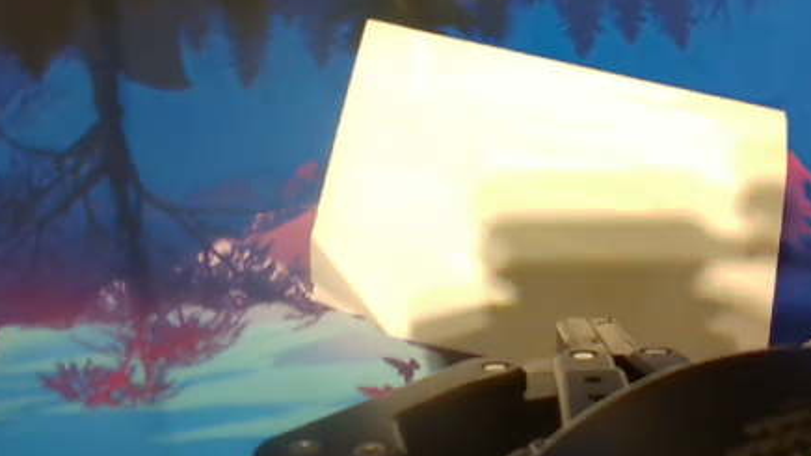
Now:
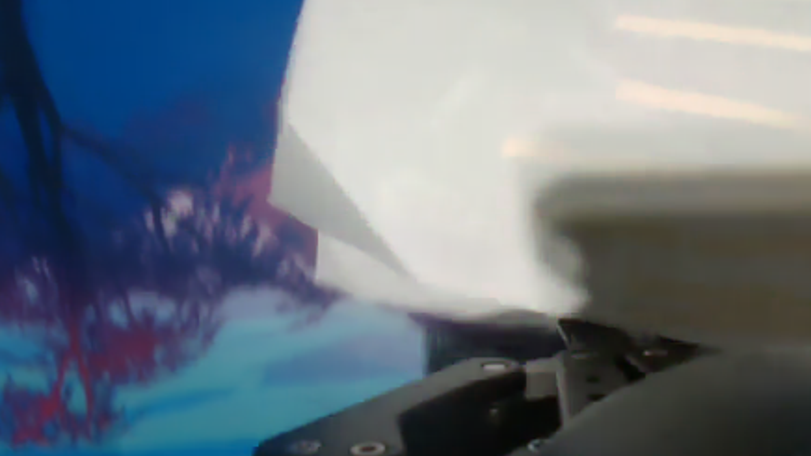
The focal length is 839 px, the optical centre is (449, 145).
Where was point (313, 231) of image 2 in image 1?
[310, 268]
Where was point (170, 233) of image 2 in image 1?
[213, 265]
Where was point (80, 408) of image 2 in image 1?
[140, 381]
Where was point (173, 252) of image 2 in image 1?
[215, 277]
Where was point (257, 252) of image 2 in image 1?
[273, 279]
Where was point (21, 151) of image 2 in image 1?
[113, 208]
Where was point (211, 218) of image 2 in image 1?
[242, 257]
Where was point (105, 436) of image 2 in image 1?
[157, 401]
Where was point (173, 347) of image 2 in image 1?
[210, 340]
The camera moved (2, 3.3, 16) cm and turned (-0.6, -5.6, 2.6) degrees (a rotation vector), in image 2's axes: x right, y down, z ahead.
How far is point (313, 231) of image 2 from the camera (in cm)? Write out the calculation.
Same point in image 1: (310, 268)
Lens distortion: small
Corrected for the turn = (310, 268) rotated by (0.6, 5.6, -2.6) degrees = (399, 262)
Shift in x = 399 - 313 = 86 px
Pixels from centre = 399 - 449 = -50 px
Depth = (focal length * move right - pixels from centre * move ahead) / shift = (839 * 2 - (-50) * 16) / 86 = (1678 - (-800)) / 86 = 2478 / 86 = 28.8 cm
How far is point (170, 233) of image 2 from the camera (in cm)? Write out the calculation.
Same point in image 1: (213, 265)
Lens distortion: small
Corrected for the turn = (213, 265) rotated by (0.6, 5.6, -2.6) degrees = (305, 262)
Shift in x = 305 - 170 = 135 px
Pixels from centre = 305 - 449 = -144 px
Depth = (focal length * move right - pixels from centre * move ahead) / shift = (839 * 2 - (-144) * 16) / 135 = (1678 - (-2304)) / 135 = 3982 / 135 = 29.5 cm
